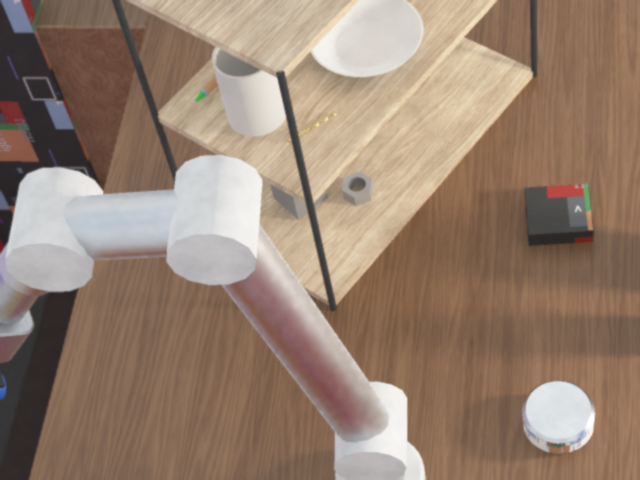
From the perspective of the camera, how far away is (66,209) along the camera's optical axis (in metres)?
1.339

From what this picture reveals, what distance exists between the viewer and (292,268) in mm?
1928

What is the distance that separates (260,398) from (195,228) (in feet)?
2.005

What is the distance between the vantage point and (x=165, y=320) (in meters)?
1.920

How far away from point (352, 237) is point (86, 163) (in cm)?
112.4

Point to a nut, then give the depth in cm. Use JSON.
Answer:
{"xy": [356, 182], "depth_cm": 198.6}

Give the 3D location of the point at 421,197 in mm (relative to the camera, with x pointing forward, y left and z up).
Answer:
(1968, -137, 57)

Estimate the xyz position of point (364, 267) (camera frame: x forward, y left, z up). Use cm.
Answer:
(191.7, -5.9, -3.6)

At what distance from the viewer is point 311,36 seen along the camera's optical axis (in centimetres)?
155.2

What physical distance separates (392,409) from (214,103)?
46.1 centimetres

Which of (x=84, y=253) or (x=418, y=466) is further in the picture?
(x=418, y=466)

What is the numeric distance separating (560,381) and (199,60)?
0.774m

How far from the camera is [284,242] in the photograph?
76.95 inches

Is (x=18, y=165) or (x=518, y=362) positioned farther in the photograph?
(x=18, y=165)

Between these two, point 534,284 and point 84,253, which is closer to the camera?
point 84,253

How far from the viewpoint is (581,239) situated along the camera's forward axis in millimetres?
1900

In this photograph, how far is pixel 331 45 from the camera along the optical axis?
6.028 ft

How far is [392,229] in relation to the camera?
194.4 cm

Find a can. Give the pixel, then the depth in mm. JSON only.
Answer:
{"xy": [558, 416], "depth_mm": 1726}
